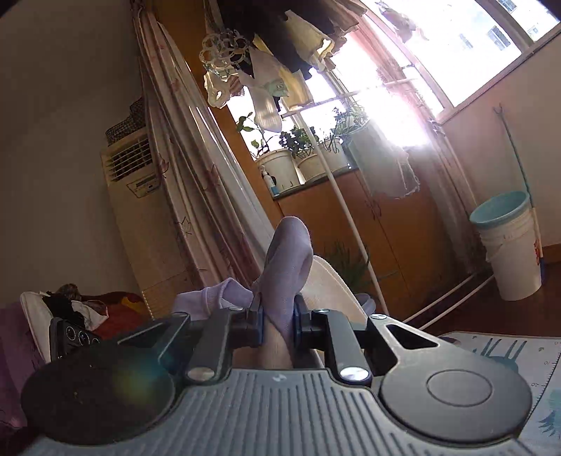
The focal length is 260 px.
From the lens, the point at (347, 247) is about 4.4 ft away.
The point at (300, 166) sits 5.0 ft from the camera.
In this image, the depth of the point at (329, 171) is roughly 4.1 ft.
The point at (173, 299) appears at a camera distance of 3.6 ft.
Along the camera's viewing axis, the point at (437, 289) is 4.9 ft out.
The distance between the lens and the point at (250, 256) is 2.6 ft.
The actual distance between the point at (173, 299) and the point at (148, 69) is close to 3.4 ft.
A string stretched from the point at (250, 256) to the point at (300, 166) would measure 3.0 ft.
